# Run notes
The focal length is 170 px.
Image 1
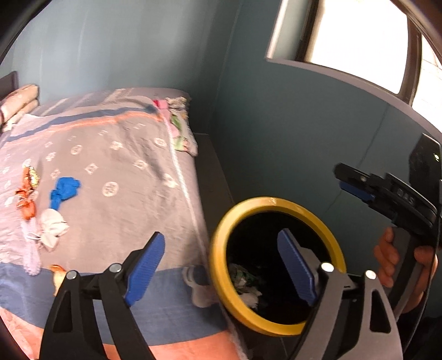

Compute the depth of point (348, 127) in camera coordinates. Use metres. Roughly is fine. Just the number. 0.34
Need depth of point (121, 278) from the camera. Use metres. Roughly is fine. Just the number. 0.07
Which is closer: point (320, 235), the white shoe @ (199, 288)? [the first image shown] white shoe @ (199, 288)
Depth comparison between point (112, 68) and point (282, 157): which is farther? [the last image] point (112, 68)
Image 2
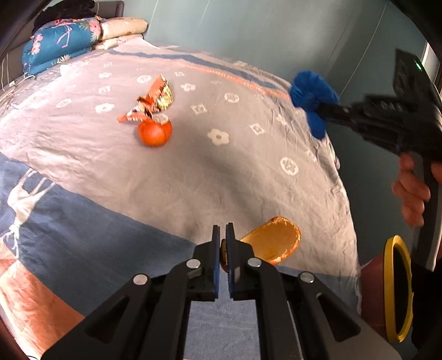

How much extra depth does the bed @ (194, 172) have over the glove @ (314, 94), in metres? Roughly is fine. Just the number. 0.11
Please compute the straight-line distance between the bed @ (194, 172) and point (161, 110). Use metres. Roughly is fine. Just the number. 0.19
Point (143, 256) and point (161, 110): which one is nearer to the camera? point (143, 256)
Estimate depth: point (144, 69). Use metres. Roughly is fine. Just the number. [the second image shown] 0.45
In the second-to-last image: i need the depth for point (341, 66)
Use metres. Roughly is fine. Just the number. 0.44
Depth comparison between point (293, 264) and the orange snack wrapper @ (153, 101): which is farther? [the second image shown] orange snack wrapper @ (153, 101)
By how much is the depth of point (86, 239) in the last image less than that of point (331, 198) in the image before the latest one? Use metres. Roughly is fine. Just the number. 0.28
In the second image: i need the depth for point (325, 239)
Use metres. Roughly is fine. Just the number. 0.24
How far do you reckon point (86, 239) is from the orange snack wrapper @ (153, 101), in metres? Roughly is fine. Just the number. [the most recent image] 0.29
